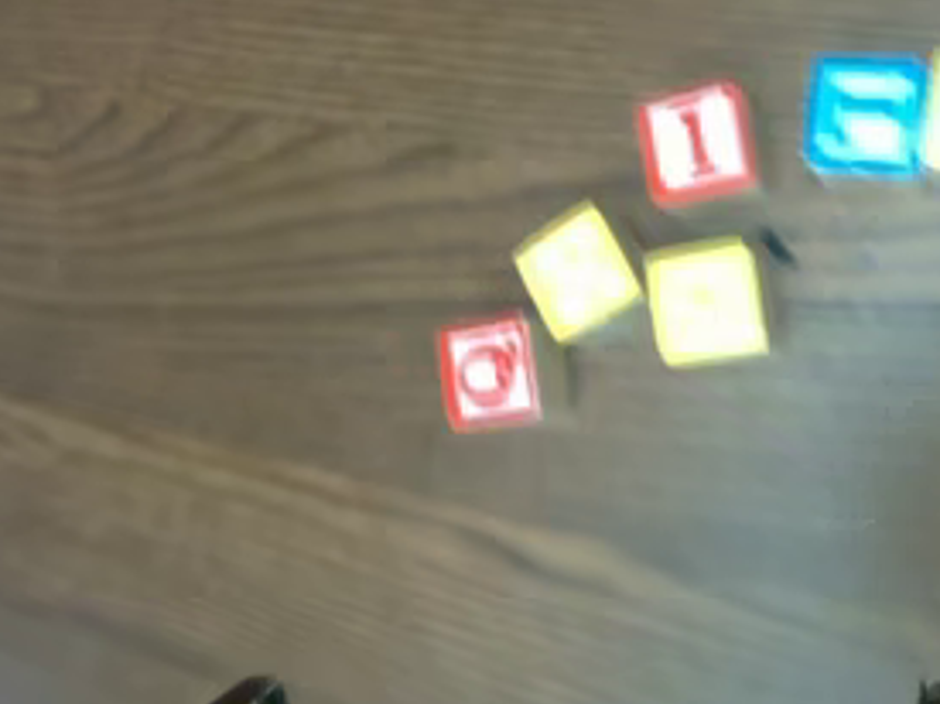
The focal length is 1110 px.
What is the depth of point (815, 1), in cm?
32.7
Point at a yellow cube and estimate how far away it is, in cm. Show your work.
Location: (579, 275)
Edges: (552, 222), (602, 323)
Size in the image = √((602 - 552)² + (323 - 222)²) = 113 px
Physical size ≈ 3.3 cm
Distance = focal length × physical size / size in the image = 1110 × 3.3 / 113 = 32.4 cm
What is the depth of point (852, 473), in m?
0.32
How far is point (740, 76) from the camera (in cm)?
33.3
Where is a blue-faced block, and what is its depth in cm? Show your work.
Location: (859, 134)
Edges: (864, 56), (864, 176)
Size in the image = 176 - 56 = 120 px
Physical size ≈ 3.2 cm
Distance = focal length × physical size / size in the image = 1110 × 3.2 / 120 = 29.6 cm
